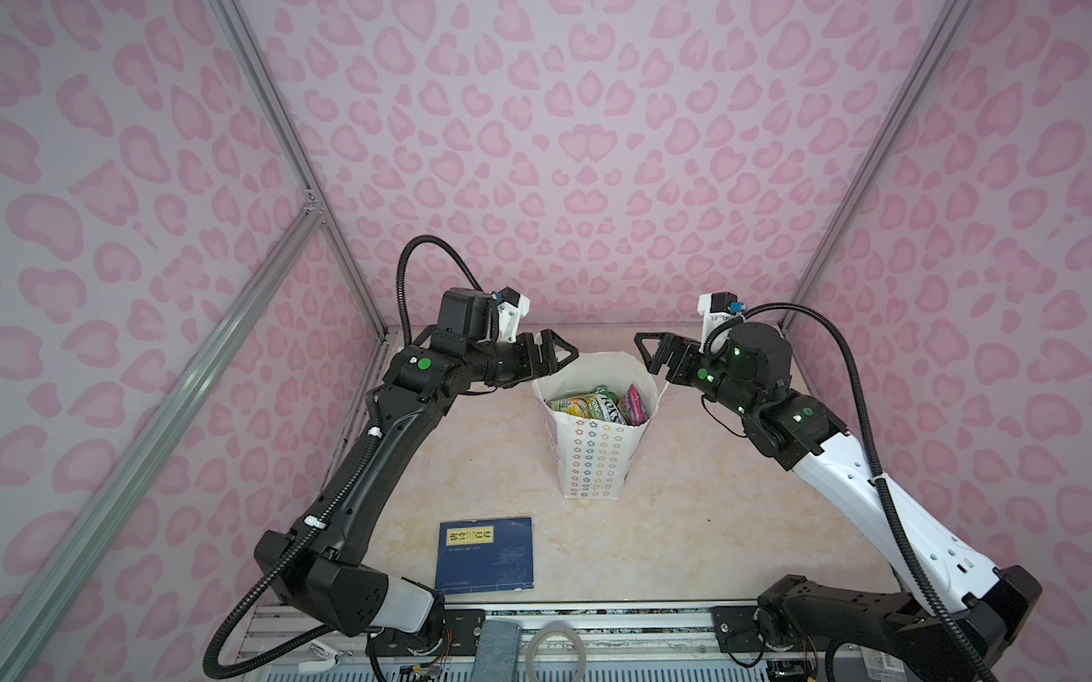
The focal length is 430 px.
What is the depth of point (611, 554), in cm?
83.5
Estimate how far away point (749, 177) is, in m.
0.943
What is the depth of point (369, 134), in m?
0.862
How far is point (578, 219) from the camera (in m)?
1.011
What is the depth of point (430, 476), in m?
0.944
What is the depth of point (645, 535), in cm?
86.0
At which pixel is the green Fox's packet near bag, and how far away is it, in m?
(592, 404), 0.843 m
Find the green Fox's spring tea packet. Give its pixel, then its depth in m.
(604, 403), 0.842 m
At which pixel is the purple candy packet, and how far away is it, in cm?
(632, 411), 79.5 cm
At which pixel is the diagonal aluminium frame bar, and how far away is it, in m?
(236, 314), 0.702 m
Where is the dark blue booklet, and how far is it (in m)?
(497, 552), 0.827 m
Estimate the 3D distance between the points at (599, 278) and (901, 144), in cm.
68.0
